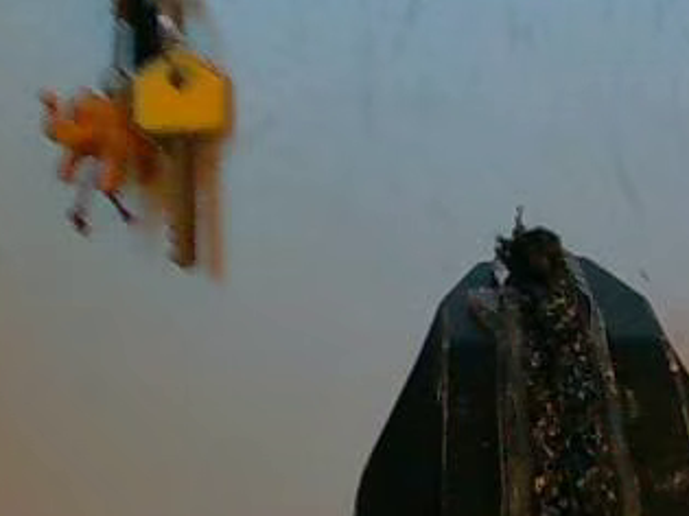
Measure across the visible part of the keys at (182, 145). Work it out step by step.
Actual size ≈ 4.6 cm
Opposite edges: (182, 49), (182, 265)
Size in pixels = 265 - 49 = 216 px
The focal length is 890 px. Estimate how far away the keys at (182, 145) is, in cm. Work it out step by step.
Depth = focal length × actual size / size in pixels = 890 × 4.6 / 216 = 19.0 cm
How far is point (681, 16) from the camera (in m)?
0.15
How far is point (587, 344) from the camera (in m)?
0.08
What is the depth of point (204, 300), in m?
0.19
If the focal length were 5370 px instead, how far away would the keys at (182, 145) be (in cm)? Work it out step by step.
Depth = focal length × actual size / size in pixels = 5370 × 4.6 / 216 = 114.4 cm
